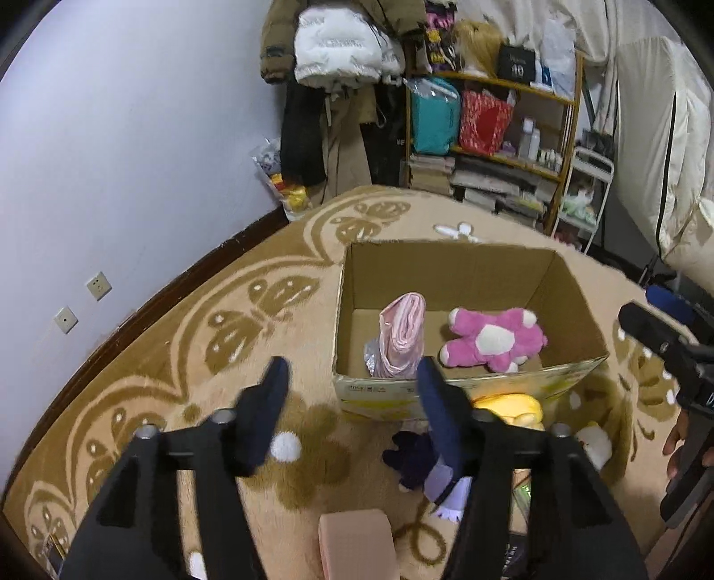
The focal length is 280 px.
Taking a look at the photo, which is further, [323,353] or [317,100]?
[317,100]

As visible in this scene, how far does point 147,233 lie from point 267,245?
748 millimetres

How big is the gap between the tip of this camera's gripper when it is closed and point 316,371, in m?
0.18

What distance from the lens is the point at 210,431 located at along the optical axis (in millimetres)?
64

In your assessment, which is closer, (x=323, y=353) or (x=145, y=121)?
(x=323, y=353)

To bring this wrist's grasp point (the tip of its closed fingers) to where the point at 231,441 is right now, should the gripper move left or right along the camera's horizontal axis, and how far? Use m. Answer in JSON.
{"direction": "left", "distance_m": 0.034}

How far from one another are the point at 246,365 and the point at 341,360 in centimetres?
14.7

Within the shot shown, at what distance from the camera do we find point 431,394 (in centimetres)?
9.2

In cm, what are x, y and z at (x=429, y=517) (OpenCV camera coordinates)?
(7.0, 20.5, 18.1)

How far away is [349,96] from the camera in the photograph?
0.90m

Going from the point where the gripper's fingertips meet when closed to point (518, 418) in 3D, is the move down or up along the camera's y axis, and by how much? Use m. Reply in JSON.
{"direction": "down", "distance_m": 0.060}

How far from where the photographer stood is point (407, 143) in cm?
104.0

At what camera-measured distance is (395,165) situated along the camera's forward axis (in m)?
1.16

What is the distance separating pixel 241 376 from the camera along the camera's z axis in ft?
0.94

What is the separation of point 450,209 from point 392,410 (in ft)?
1.52

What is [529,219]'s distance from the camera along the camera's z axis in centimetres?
100.0

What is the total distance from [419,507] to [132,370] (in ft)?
1.32

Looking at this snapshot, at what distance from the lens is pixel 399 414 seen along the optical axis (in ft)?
0.75

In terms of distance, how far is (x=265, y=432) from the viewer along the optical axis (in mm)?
75

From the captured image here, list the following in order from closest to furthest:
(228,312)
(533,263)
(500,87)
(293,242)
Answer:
(533,263) < (228,312) < (293,242) < (500,87)

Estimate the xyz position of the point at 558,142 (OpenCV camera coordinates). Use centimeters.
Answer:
(92.5, -67.1, 84.1)

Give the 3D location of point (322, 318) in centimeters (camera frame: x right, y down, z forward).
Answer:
(-3.8, 3.4, 34.5)

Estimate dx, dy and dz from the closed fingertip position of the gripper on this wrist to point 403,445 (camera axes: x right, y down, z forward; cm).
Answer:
(4.6, 10.5, 8.8)

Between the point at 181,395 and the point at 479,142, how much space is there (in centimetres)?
119.0

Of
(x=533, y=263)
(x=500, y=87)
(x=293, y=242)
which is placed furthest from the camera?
(x=500, y=87)

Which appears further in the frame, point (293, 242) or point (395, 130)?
point (395, 130)

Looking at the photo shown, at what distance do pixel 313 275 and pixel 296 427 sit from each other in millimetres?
233
